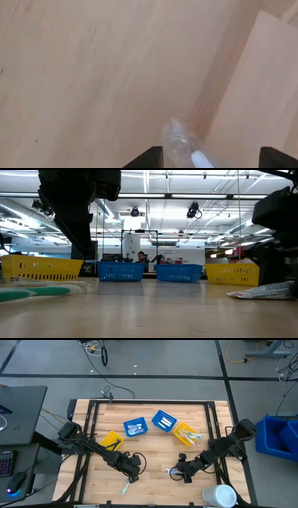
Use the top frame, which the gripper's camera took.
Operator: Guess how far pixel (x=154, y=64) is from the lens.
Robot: 6.5in, roughly.
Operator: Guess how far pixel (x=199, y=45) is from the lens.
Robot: 6.5in, roughly.
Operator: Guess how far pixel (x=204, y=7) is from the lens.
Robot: 6.6in, roughly.
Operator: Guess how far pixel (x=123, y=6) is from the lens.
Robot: 6.6in, roughly.
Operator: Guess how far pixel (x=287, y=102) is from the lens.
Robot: 6.4in, roughly.
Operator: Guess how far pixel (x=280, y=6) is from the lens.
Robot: 6.6in, roughly.
